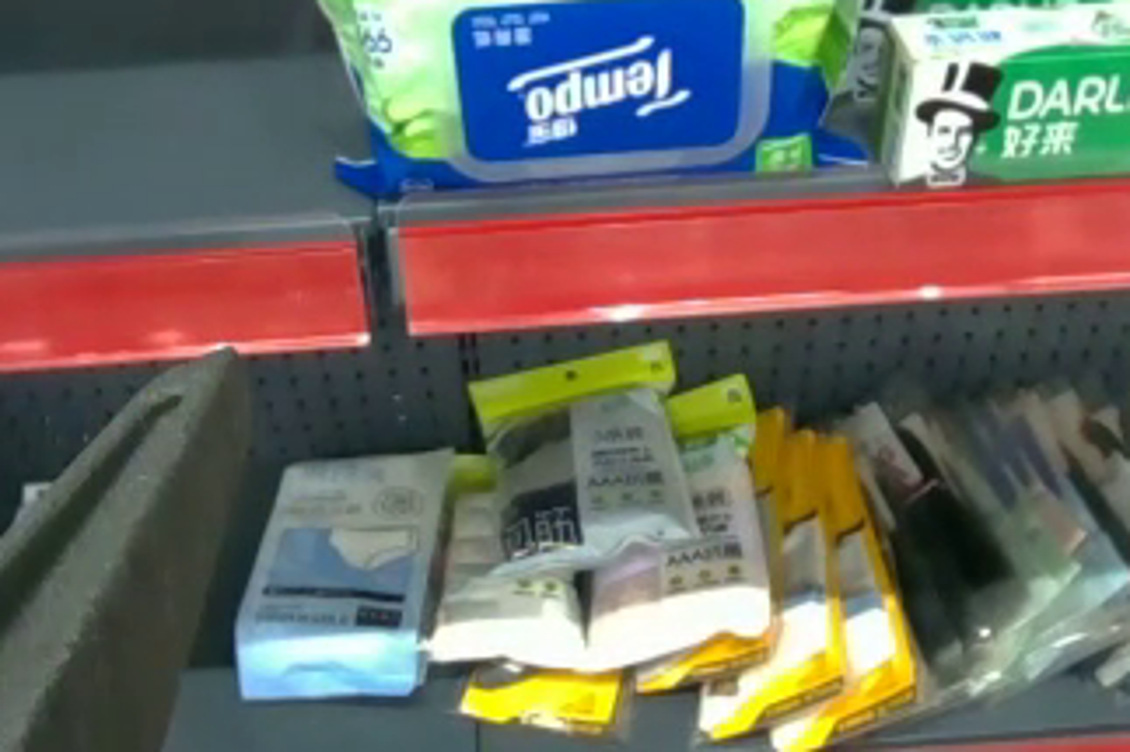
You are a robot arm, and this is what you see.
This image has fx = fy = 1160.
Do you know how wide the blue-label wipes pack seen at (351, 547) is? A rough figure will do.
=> 12 centimeters
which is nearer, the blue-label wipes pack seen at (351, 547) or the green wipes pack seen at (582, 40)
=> the green wipes pack
